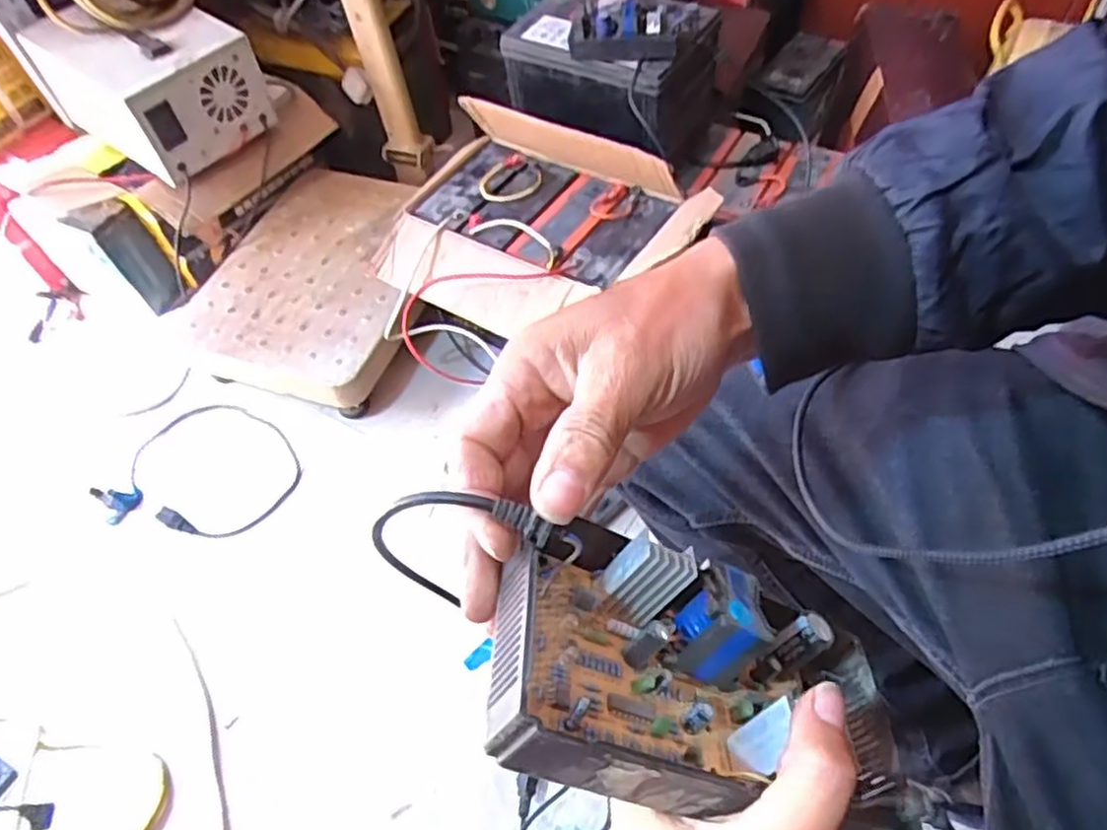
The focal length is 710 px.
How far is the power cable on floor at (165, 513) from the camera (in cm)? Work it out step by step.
Endpoints: (90, 487), (299, 486)
Actual span: about 28.7 cm
Apparent span = sqrt((299 - 90)^2 + (487 - 486)^2) = 209 px
Depth = focal length * actual span / apparent span = 710 * 28.7 / 209 = 97.5 cm
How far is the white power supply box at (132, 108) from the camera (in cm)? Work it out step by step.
Endpoints: (46, 87), (268, 88)
Actual span: about 31.3 cm
Apparent span = sqrt((268 - 46)^2 + (88 - 87)^2) = 222 px
Depth = focal length * actual span / apparent span = 710 * 31.3 / 222 = 100.1 cm
